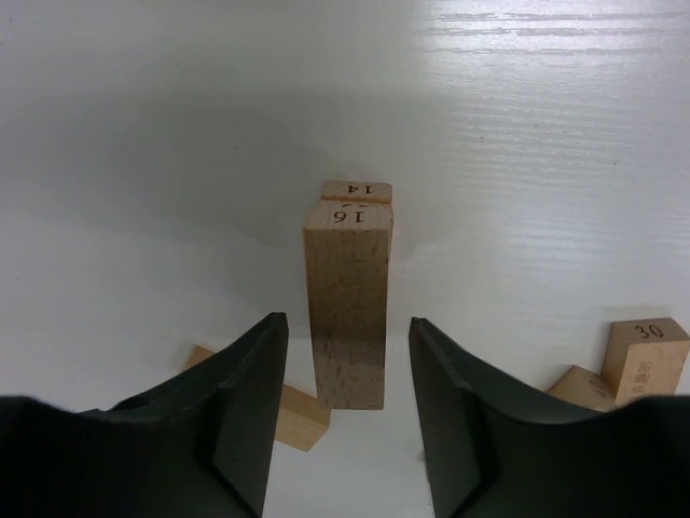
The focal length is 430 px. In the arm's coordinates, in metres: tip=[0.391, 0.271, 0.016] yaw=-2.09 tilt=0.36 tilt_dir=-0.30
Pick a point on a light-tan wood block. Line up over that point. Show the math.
Light-tan wood block: pixel (580, 387)
Spot straight below the gripper: (344, 325)
Error right in the picture ≈ 0.103 m
Error up in the picture ≈ -0.048 m
Picture right, in the arm's axes = (cos(yaw), sin(yaw)) = (cos(-2.09), sin(-2.09)) = (-0.496, -0.868)
Picture up, in the arm's axes = (-sin(yaw), cos(yaw)) = (0.868, -0.496)
Move = error right * picture right + error up * picture up = 0.103 * (-0.496, -0.868) + (-0.048) * (0.868, -0.496) = (-0.093, -0.066) m
New position = tip + move = (0.391, 0.271) + (-0.093, -0.066) = (0.298, 0.205) m
Distance to move = sqrt((-0.093)^2 + (-0.066)^2) = 0.114 m
Lined up already (within 0.02 m)? 0.114 >= 0.02, so no
